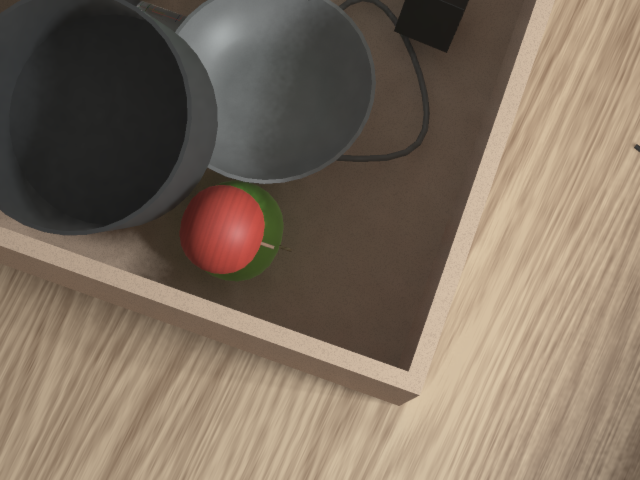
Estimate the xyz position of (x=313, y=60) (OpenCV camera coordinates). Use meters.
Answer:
(-0.005, -0.143, 1.057)

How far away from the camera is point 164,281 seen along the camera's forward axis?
3.546 feet

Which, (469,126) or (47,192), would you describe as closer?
(47,192)

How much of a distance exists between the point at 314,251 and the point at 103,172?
0.623ft

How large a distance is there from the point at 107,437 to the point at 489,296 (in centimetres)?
33.0

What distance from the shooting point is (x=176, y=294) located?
33.90 inches

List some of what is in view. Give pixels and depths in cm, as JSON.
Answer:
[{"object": "bowl", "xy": [282, 84], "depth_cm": 105.2}]

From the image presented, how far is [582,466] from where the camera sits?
106.1 centimetres

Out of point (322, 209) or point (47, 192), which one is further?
point (322, 209)

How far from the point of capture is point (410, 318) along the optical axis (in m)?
1.077

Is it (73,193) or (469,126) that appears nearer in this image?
(73,193)

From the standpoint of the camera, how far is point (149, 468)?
1.060 metres

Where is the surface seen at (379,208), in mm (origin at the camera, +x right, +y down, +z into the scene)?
(49, -26, 1091)

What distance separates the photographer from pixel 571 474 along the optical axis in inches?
41.74

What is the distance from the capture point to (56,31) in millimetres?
1003

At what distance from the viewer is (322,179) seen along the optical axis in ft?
3.590

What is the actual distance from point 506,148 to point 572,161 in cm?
5.6

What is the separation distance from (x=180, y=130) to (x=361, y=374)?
0.835 feet
